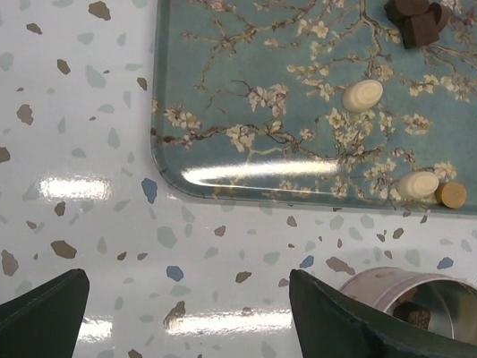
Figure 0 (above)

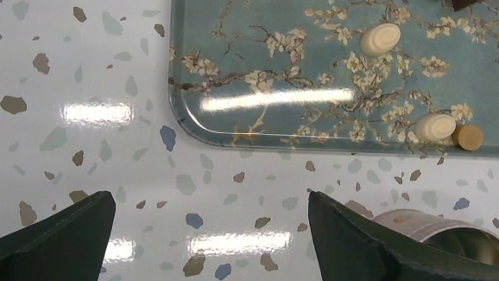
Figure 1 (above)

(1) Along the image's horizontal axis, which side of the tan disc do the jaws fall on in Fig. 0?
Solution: left
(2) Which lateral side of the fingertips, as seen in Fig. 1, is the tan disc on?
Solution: right
